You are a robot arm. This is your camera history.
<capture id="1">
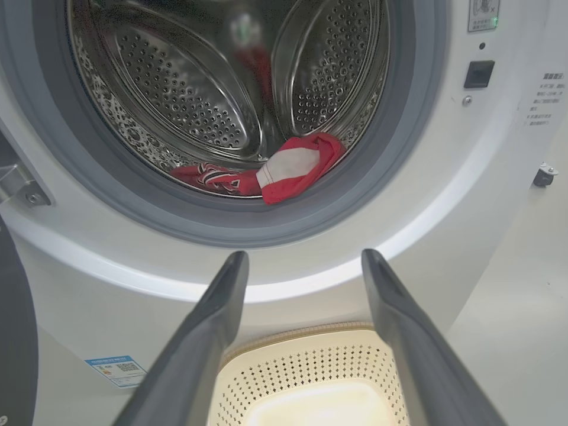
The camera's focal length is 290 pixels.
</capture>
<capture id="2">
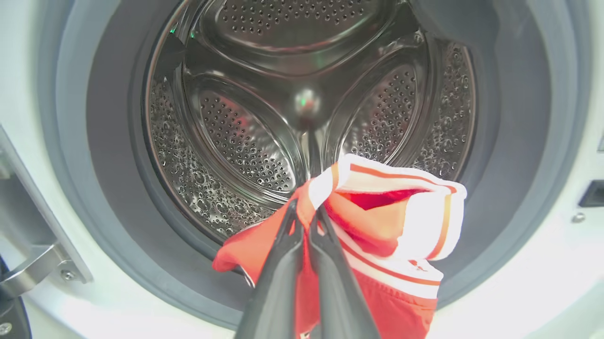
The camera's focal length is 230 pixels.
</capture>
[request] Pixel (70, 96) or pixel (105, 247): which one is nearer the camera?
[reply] Pixel (70, 96).
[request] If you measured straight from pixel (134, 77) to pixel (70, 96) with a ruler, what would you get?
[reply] Approximately 5.4 cm.
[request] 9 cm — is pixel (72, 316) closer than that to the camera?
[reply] No.
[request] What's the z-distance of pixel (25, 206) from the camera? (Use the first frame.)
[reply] Approximately 26.6 cm.
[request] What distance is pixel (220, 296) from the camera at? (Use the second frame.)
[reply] Approximately 20.4 cm.
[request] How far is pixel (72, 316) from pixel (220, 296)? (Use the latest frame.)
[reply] Approximately 13.8 cm.
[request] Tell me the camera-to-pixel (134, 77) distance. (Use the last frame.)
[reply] Approximately 16.4 cm.
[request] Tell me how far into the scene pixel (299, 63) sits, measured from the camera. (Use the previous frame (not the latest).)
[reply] Approximately 51.7 cm.
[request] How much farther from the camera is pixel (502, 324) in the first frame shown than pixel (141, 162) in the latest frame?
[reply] 37.5 cm.
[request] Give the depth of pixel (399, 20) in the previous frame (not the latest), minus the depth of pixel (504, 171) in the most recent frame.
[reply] 6.4 cm.
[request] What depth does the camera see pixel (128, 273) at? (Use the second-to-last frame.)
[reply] Approximately 31.8 cm.
